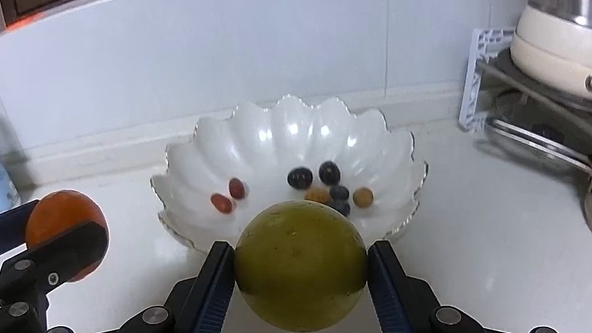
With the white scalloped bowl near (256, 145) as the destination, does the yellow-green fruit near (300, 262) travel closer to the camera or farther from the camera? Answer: farther
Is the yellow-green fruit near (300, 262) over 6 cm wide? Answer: no
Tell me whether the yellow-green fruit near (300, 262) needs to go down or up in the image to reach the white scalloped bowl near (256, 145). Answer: up
